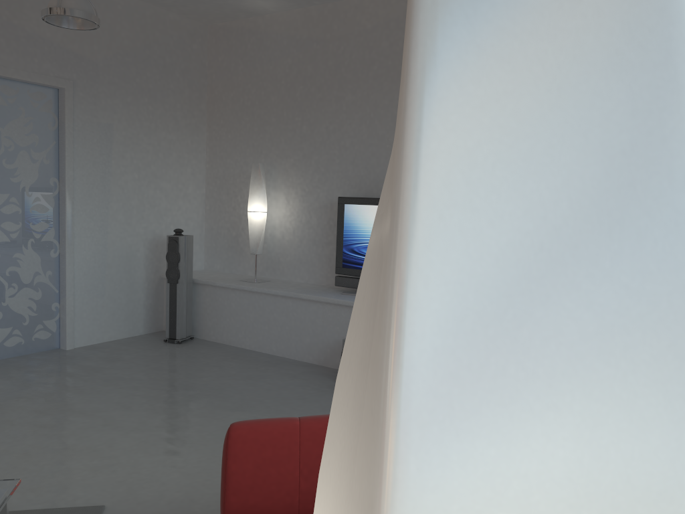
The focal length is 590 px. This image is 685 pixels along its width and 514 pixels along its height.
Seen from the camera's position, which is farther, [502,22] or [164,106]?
[164,106]

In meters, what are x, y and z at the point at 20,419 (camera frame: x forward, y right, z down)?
(3.93, -2.13, 1.08)

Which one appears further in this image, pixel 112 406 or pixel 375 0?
pixel 375 0

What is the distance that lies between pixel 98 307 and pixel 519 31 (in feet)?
20.5

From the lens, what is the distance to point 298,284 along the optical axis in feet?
20.2

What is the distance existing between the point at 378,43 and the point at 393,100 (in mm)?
569

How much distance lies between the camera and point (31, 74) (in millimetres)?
5216

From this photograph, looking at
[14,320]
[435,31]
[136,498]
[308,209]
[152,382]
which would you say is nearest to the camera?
[435,31]

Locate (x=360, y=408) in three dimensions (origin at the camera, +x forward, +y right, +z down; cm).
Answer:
(34, 1, 9)

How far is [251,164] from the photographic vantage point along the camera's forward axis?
21.8 ft

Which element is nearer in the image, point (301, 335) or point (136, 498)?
point (136, 498)

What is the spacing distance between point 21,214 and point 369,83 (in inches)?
135

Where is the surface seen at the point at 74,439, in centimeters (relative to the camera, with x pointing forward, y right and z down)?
(365, -165, 112)

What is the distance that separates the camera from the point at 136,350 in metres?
5.80

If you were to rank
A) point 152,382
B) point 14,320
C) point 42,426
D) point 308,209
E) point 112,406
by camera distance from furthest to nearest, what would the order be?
point 308,209 > point 14,320 > point 152,382 > point 112,406 > point 42,426

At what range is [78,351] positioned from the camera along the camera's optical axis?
18.7 ft

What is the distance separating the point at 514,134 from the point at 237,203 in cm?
664

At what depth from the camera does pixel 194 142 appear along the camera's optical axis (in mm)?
6856

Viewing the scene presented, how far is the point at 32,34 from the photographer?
5214 mm

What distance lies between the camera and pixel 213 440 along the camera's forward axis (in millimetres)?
3723

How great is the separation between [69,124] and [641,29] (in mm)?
6019

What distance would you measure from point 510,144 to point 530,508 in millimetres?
175

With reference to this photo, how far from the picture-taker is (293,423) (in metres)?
2.21
